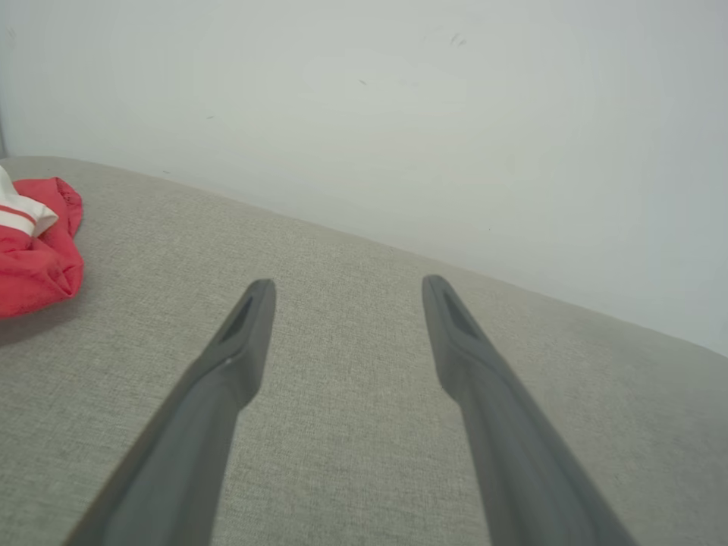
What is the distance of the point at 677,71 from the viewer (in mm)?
496

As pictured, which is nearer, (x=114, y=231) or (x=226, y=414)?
(x=226, y=414)

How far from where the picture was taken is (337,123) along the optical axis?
0.555 meters

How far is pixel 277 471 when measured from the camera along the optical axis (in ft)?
0.676

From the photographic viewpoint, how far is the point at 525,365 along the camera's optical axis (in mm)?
347

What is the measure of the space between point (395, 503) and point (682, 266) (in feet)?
2.436

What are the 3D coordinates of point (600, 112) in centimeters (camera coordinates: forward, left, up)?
(53.2, -35.4, 24.0)

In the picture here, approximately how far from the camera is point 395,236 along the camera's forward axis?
650mm

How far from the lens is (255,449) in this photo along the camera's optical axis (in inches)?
8.32

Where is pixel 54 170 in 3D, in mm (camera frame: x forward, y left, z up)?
(402, 345, 115)

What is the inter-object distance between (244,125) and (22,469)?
50.7 cm

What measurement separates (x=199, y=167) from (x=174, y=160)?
40 mm

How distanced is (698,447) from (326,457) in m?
0.354

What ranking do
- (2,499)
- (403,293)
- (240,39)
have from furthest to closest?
1. (240,39)
2. (403,293)
3. (2,499)

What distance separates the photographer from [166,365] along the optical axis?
0.770 ft

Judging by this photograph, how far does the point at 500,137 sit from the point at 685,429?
43.0 centimetres

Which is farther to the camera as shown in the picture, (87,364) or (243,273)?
(243,273)

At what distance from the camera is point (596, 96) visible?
52.0 centimetres

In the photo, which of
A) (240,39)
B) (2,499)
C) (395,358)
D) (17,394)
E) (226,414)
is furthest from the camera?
(240,39)

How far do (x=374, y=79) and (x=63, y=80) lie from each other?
1.545 feet

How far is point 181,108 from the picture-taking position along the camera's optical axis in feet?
1.813

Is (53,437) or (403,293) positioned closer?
(53,437)

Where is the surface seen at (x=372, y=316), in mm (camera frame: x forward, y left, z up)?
(333, -8, -38)
